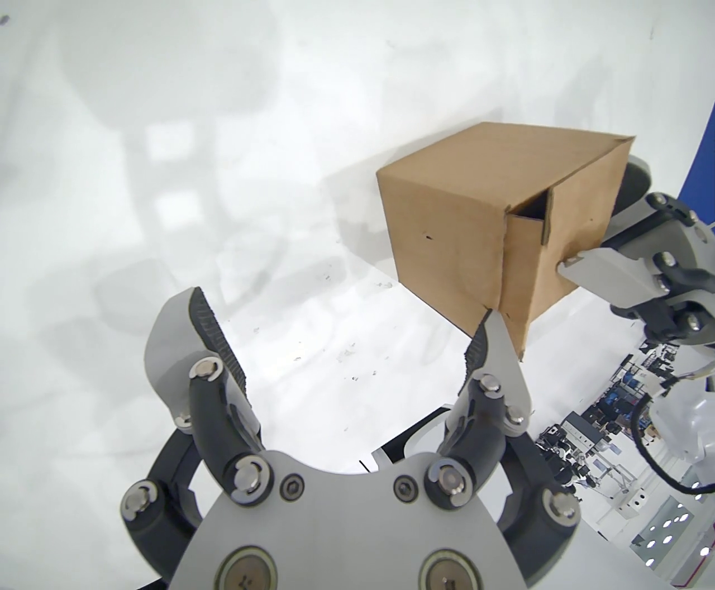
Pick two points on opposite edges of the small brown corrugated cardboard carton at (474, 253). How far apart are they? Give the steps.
Physical size ≈ 11.3 cm
Edges: (453, 323), (515, 124)
Apparent size = √((515 - 453)² + (323 - 124)²) = 208 px
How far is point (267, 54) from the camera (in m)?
0.096
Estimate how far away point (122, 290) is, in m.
0.115
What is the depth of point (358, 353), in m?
0.217
